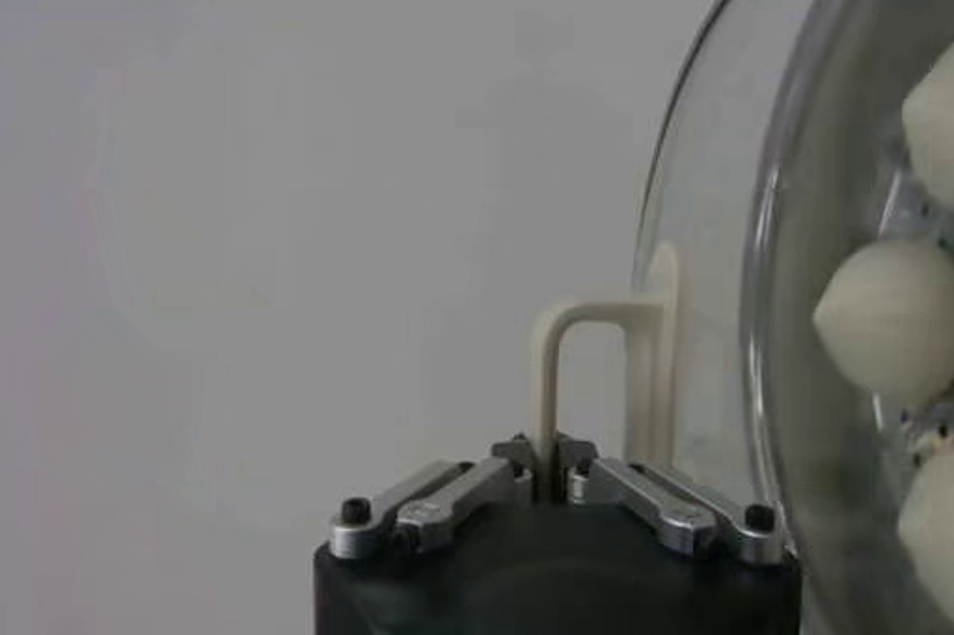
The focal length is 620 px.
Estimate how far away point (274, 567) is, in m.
0.511
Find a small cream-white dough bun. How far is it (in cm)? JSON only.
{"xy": [893, 311], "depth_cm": 25.4}
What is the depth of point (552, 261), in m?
0.518
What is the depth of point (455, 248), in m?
0.518
